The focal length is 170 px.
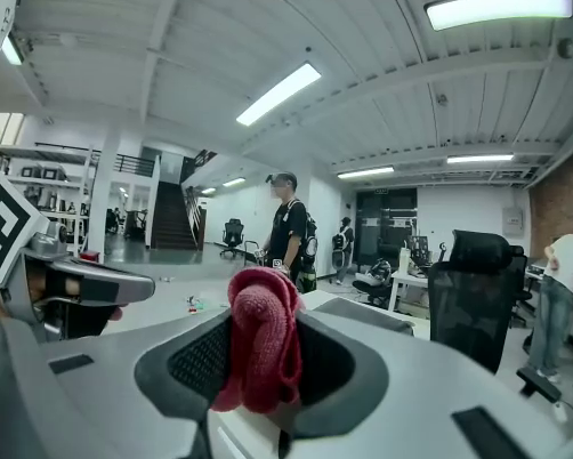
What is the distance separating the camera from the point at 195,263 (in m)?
3.45

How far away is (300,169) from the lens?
3910 mm

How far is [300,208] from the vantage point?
1.45 metres

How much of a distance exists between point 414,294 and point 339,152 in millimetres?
2995

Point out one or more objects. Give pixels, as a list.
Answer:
- pink cloth (261, 338)

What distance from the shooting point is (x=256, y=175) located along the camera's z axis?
4926 millimetres

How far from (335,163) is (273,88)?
3043mm

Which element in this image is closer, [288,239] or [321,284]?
[288,239]

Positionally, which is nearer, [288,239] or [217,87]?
[288,239]

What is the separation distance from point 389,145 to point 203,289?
4.28 m

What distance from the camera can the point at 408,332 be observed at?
409 mm

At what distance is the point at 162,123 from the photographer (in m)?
2.25

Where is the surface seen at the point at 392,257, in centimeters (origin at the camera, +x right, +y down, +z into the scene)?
(171.4, 45.1, 261.5)

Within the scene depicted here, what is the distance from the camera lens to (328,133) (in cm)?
284.0

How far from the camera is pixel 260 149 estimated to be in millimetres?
3574

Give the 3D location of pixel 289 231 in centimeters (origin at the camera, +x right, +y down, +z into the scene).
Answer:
(2.4, 1.5, 142.8)

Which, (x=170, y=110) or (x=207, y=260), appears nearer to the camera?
(x=170, y=110)

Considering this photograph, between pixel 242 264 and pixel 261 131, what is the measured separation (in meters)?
3.03
